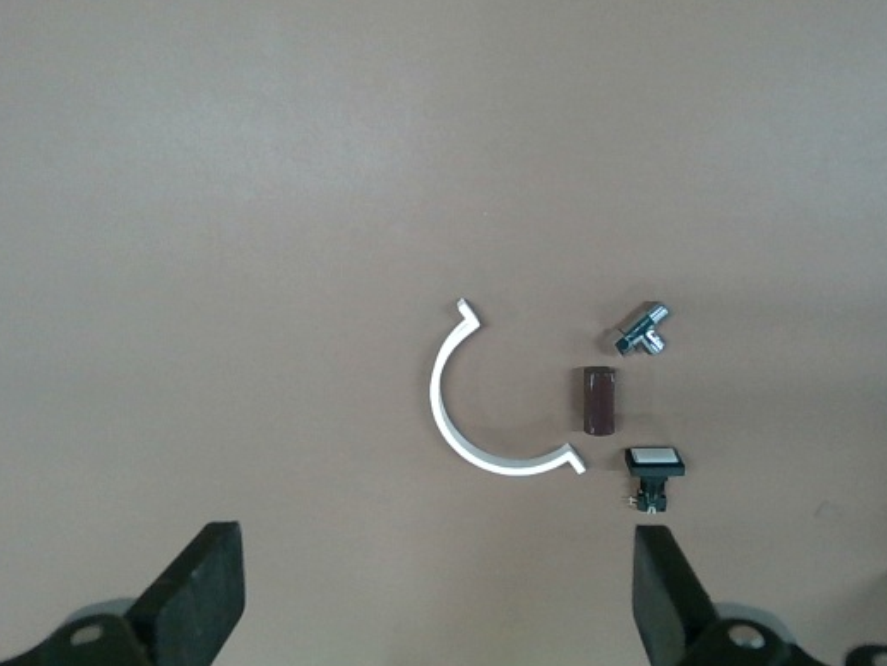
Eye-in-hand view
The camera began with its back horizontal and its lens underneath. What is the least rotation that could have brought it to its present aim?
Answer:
12 deg
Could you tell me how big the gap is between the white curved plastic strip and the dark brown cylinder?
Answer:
2.1 centimeters
